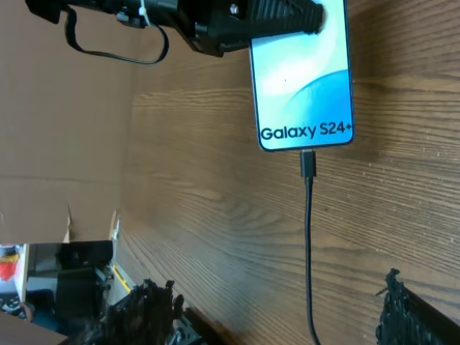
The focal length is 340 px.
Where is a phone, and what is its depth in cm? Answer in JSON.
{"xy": [299, 61], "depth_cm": 25.3}
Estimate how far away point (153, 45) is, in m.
0.761
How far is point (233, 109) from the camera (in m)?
0.503
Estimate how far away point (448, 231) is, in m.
0.267
